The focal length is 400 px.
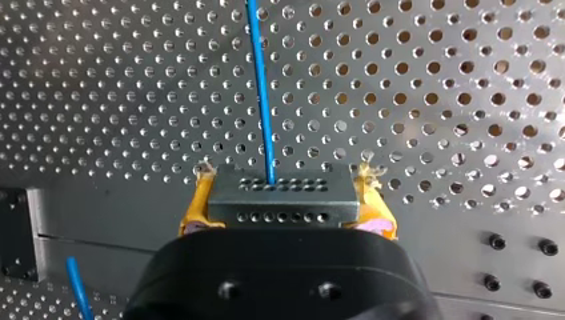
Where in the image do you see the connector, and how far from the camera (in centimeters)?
[283,203], 10.8 centimeters

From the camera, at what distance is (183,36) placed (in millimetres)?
314

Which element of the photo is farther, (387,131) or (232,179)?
(387,131)

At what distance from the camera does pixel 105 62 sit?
0.34 m

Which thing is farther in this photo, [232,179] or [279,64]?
[279,64]

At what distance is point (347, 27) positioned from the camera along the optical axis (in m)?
0.27

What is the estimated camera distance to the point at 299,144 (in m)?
0.30

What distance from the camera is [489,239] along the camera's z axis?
0.27m

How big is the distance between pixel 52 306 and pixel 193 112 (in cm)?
27.7

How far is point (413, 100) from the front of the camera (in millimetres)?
269

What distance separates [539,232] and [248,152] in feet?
0.68

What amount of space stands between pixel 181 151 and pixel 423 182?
0.632 ft

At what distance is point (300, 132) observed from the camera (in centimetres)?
29.9

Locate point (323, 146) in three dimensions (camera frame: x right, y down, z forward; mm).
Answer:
(31, -14, 295)

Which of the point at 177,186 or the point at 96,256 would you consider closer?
the point at 177,186

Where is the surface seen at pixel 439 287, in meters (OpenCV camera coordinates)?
(0.114, 0.088, 0.288)

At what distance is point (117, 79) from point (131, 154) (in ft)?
0.21

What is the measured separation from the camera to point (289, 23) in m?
0.28
